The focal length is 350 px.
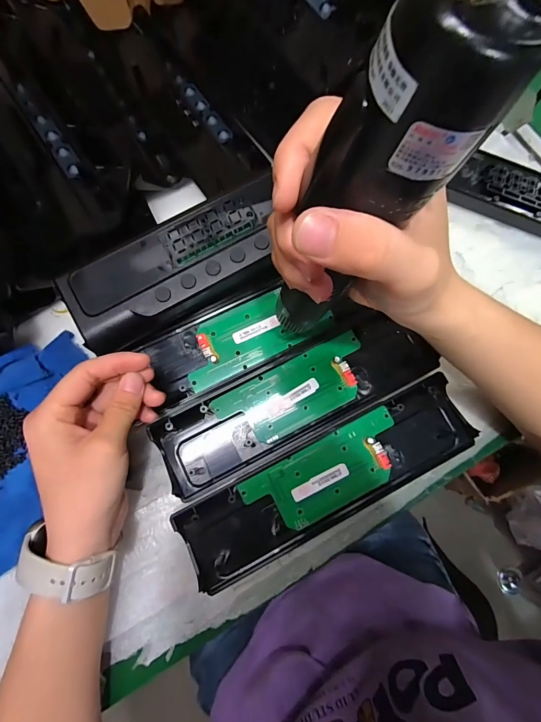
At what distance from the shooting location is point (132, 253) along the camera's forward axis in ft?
0.905

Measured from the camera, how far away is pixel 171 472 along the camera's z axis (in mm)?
288

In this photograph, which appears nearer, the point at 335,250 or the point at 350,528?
the point at 335,250

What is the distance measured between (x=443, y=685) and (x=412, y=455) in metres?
0.147

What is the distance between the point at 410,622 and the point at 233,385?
0.311m

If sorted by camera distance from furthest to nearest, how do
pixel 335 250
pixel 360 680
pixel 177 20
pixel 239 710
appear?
pixel 177 20 > pixel 239 710 > pixel 360 680 > pixel 335 250

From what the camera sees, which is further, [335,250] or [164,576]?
[164,576]

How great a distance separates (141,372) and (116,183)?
171 mm

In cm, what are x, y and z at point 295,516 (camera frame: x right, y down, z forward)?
(2.0, 12.2, 27.7)

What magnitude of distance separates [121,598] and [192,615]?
56 mm

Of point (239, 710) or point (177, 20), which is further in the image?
point (177, 20)

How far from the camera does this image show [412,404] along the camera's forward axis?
300mm

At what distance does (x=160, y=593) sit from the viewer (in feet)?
0.892

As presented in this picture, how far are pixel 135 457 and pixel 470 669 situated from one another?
0.928 ft

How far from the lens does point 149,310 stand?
0.271 metres

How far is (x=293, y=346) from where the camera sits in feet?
1.017

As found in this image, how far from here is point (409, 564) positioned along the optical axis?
42.6cm

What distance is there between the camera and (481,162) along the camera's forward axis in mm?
354

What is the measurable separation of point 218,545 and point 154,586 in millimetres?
57

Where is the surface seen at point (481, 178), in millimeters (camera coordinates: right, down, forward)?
(210, -182, 350)

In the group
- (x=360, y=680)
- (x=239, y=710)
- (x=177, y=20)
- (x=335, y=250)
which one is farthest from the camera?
(x=177, y=20)

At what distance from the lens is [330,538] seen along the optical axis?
0.948 ft

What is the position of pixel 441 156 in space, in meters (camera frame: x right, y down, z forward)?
(0.047, -0.056, 0.096)
